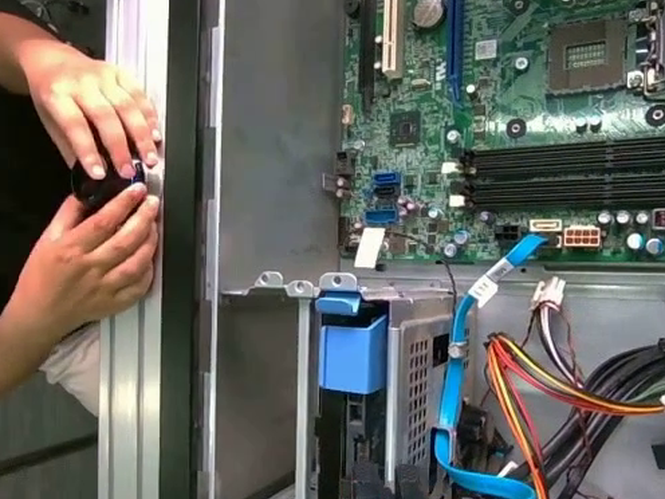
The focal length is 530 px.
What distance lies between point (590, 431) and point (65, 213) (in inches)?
17.70

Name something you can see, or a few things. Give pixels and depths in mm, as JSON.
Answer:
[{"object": "aluminium rail", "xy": [136, 397], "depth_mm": 492}]

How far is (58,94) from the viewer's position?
0.436m

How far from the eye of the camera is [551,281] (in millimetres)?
304

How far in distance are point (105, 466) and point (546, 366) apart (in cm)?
42.7

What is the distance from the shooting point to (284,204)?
32.6cm

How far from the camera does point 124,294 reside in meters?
0.482

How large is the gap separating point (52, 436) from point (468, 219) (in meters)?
1.864

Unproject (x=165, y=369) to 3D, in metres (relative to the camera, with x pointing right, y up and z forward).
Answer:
(-0.074, -0.054, 0.236)

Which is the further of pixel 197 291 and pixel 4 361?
pixel 4 361

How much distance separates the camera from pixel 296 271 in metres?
0.337

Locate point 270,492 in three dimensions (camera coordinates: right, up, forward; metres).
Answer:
(-0.035, -0.139, 0.294)

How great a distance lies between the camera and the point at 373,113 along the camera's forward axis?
36.6 centimetres

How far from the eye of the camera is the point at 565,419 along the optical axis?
305 millimetres

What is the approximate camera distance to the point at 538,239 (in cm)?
27.5

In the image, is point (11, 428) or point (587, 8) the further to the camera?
point (11, 428)

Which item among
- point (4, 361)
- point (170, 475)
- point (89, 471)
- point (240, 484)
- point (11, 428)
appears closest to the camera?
point (170, 475)

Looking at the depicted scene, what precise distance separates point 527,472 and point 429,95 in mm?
233
